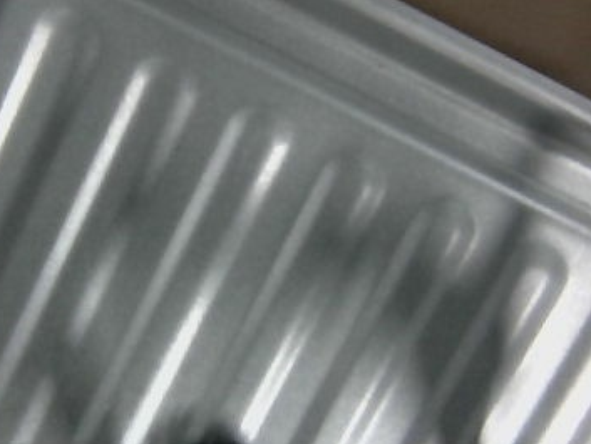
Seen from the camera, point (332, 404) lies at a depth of 0.163 meters.
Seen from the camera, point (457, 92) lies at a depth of 0.154 meters.
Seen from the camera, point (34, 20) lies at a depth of 0.148 meters.
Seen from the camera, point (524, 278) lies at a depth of 0.160 meters.
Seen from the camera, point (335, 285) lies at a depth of 0.159 meters.
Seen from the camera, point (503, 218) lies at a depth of 0.158 meters.
